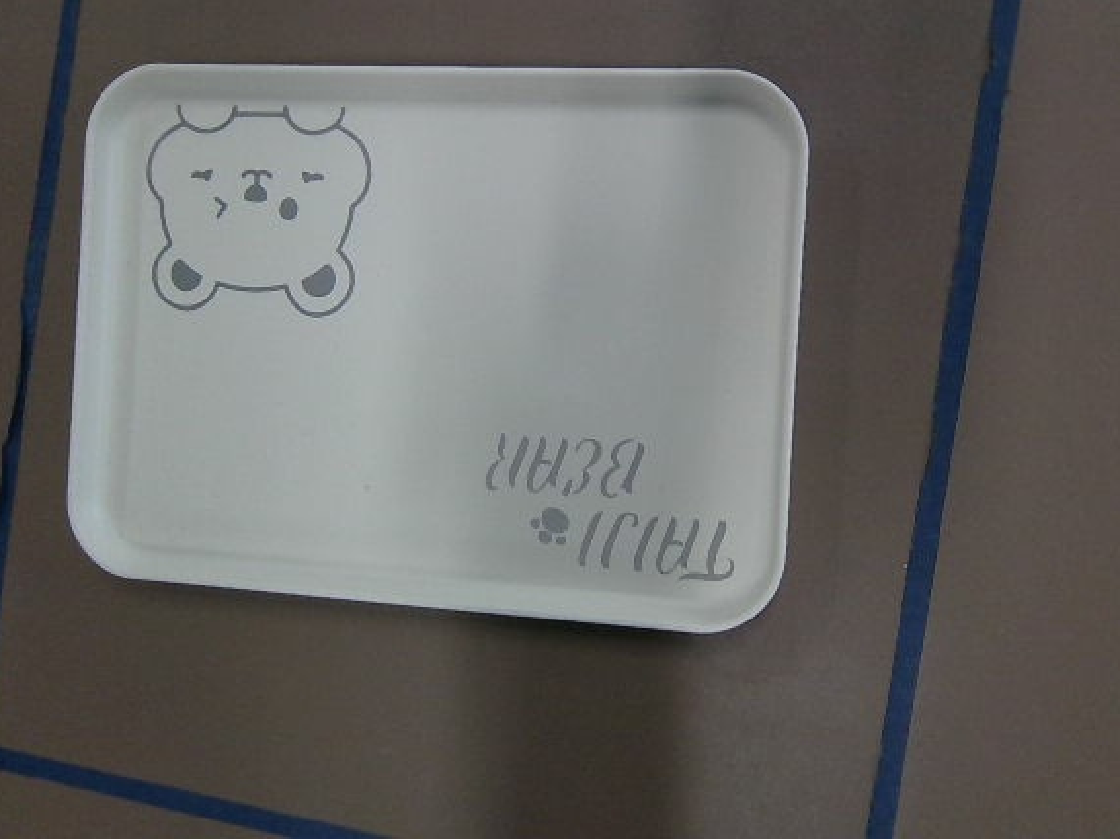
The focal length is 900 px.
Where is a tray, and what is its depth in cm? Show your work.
Position in the image: (440, 336)
Opposite edges: (79, 317), (794, 355)
Span in the image = √((794 − 79)² + (355 − 317)²) = 716 px
True span ≈ 30.9 cm
Distance = focal length × true span / span in the image = 900 × 30.9 / 716 = 38.8 cm
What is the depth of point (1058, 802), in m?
0.349
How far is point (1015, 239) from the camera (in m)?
0.351
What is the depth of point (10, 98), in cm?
41.1
